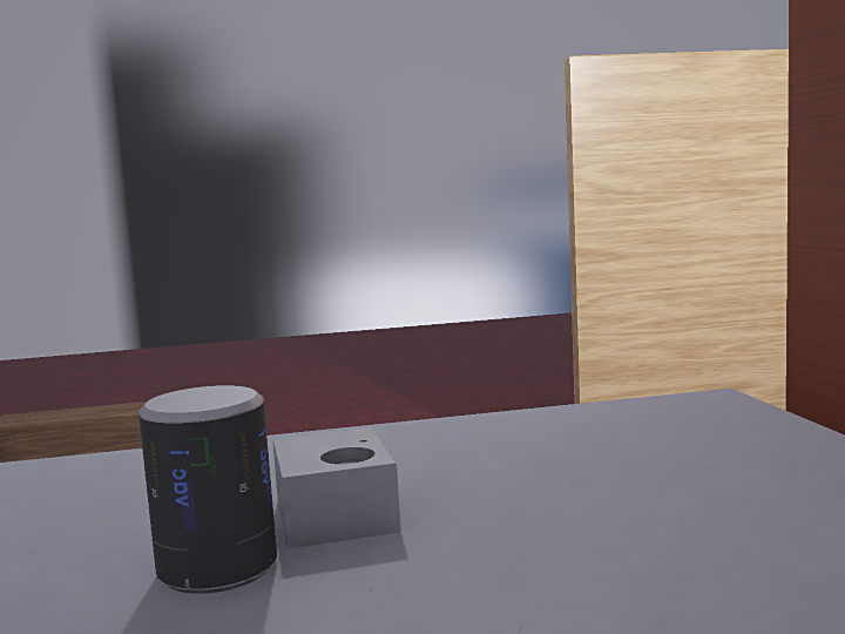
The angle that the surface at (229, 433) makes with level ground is 90°.
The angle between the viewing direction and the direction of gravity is 81°.
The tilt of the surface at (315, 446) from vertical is 90°.
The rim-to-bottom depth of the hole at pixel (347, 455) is 0.9cm.
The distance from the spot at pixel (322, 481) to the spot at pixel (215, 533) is 8.6cm.
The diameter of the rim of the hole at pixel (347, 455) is 3.8cm.
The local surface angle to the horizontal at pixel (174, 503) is 90°.
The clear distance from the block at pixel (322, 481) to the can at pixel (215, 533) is 1.0cm.
